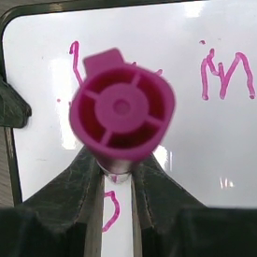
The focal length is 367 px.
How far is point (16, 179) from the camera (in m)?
0.222
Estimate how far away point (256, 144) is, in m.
0.177
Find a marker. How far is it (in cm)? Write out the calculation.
Pixel: (122, 106)
Opposite edges: (78, 89), (162, 139)
Size in the image = √((162 − 78)² + (139 − 89)²) = 98 px
Actual size ≈ 1.6 cm
Depth = focal length × actual size ÷ size in the image = 367 × 1.6 ÷ 98 = 6.0 cm
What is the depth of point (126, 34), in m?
0.185
